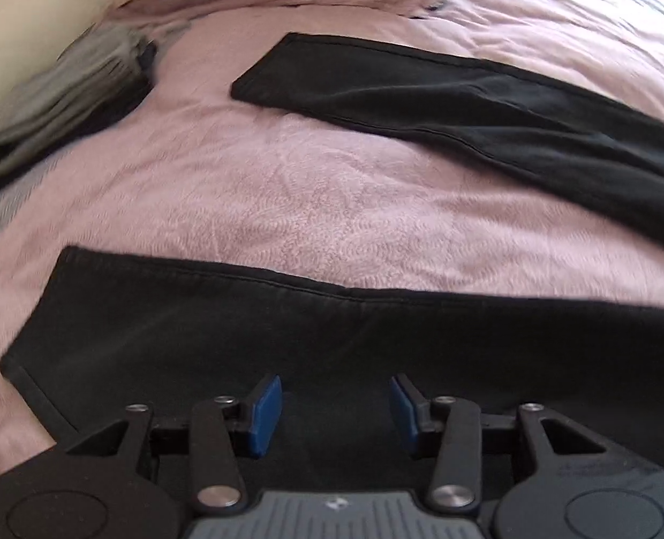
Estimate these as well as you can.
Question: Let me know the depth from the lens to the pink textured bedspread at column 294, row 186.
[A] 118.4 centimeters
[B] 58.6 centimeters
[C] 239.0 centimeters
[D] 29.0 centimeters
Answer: D

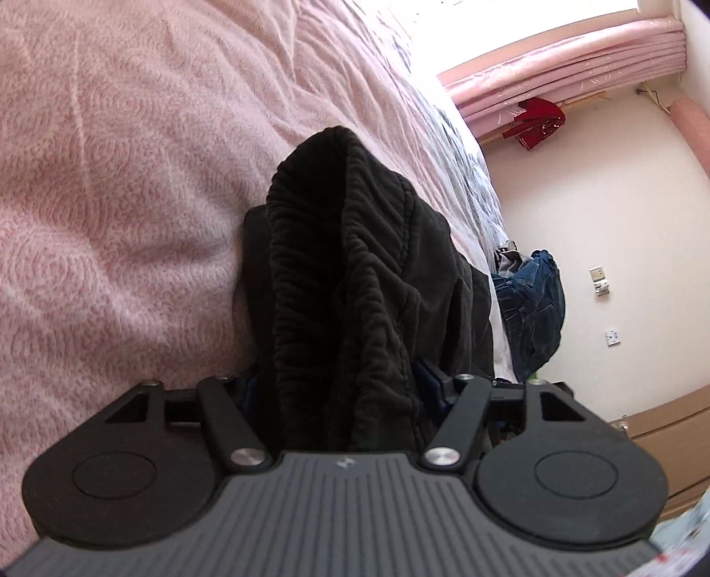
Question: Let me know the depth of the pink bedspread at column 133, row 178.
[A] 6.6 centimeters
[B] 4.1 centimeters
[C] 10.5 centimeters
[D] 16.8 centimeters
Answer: C

